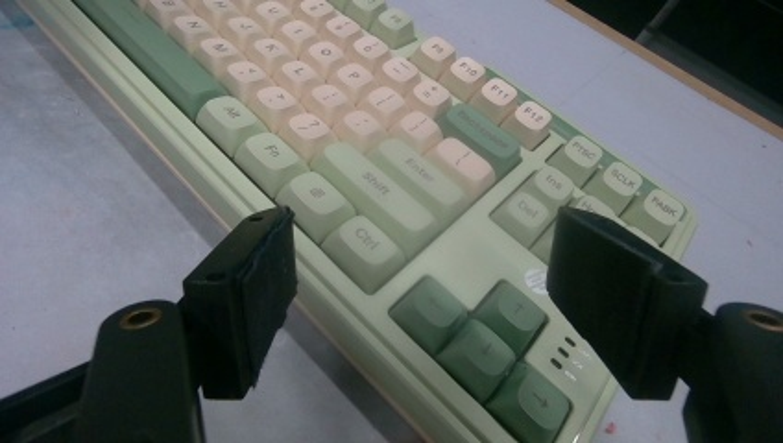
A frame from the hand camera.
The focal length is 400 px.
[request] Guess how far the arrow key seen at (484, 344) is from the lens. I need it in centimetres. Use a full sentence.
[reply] The depth of the arrow key seen at (484, 344) is 11.5 centimetres.
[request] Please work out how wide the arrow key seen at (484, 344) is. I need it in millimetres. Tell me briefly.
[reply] The arrow key seen at (484, 344) is roughly 16 millimetres across.
